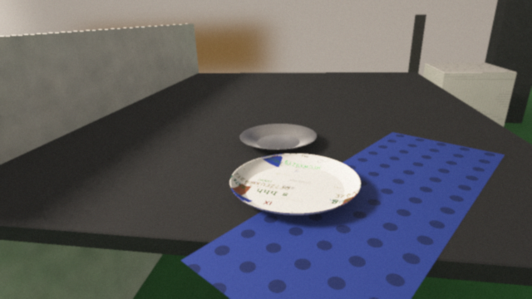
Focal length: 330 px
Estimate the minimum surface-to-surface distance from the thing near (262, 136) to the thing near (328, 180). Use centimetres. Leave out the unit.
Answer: 2.9
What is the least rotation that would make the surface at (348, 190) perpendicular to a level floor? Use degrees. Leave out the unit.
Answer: 63
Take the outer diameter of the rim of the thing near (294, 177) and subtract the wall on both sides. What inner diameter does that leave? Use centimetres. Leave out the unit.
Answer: 21.1
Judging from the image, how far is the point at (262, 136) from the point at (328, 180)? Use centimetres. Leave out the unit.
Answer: 26.8
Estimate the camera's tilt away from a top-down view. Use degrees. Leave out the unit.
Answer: 68
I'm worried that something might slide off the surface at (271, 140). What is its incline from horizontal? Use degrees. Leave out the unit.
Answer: 0
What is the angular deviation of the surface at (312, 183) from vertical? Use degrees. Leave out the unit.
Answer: 90
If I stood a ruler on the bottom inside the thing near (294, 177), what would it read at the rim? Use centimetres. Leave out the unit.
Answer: 1.6
